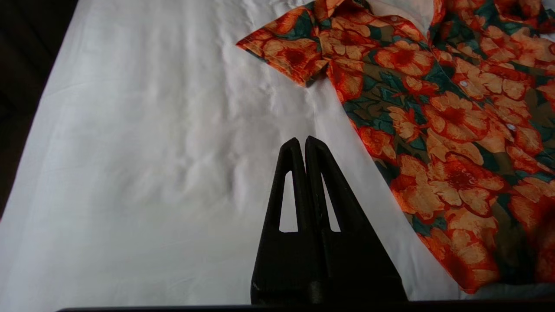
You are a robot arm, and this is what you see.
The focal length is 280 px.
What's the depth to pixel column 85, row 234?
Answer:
roughly 32.0 centimeters
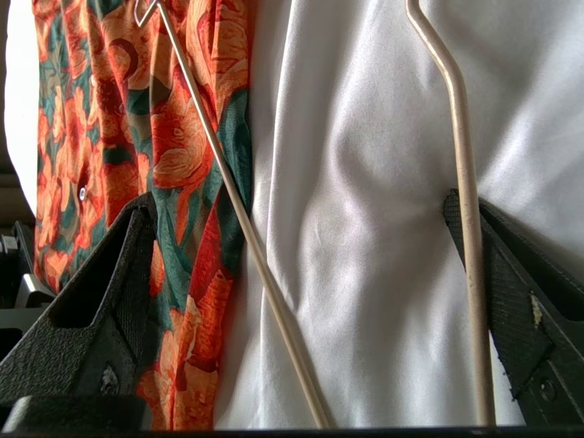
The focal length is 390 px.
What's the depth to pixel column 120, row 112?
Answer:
roughly 29.0 centimeters
